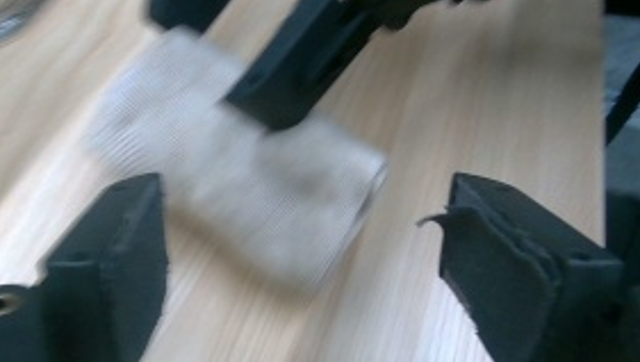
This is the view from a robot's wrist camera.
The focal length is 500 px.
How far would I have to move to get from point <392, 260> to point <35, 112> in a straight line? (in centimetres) It comes to 16.1 centimetres.
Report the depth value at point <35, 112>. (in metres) Maybe 0.203 metres.
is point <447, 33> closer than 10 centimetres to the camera No
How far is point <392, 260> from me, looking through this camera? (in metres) 0.177 metres.
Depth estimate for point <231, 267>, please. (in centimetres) I'd estimate 16.8 centimetres.
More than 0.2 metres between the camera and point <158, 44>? No
